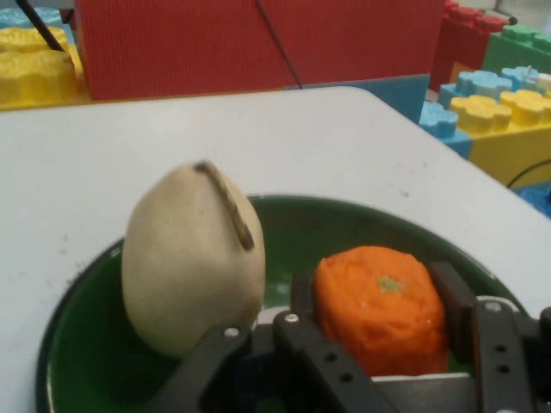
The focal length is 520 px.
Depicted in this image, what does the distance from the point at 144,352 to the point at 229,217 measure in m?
0.085

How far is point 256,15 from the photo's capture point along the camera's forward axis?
2.525 feet

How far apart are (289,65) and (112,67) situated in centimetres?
27.2

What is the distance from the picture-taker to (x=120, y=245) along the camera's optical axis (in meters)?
0.271

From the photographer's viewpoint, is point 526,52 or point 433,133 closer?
point 433,133

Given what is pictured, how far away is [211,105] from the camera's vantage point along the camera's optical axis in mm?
525

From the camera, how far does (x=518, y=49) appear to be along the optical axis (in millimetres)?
1837

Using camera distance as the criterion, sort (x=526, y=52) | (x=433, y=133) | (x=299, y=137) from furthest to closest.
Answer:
(x=526, y=52) → (x=433, y=133) → (x=299, y=137)

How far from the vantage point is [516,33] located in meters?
1.855

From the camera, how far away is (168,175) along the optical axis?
231 millimetres

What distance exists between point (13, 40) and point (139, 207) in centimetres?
72.4

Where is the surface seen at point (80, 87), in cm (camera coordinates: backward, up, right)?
(-78.0, 17.6, -29.1)

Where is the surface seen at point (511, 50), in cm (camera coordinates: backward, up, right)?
(-186.5, 55.2, 83.3)

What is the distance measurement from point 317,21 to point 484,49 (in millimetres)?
1414

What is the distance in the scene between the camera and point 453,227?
37.1 centimetres

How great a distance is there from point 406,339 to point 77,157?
1.106ft

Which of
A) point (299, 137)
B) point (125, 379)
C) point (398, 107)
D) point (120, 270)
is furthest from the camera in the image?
point (398, 107)

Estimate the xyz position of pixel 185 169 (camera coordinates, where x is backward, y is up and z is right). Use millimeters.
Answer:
(-227, 16, -40)

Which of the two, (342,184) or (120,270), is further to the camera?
(342,184)

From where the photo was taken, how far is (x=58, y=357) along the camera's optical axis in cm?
21.6

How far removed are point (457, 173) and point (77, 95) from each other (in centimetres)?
56.2

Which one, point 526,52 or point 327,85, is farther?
point 526,52

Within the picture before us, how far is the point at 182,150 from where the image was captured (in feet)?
1.446
